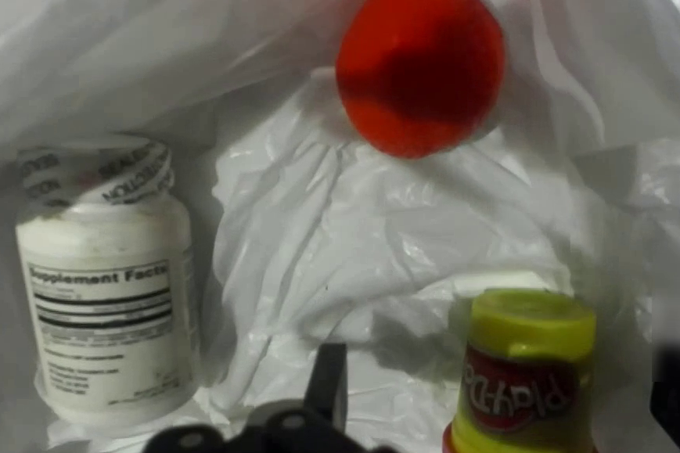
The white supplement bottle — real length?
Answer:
8.2 centimetres.
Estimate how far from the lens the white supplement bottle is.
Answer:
15.3 centimetres.
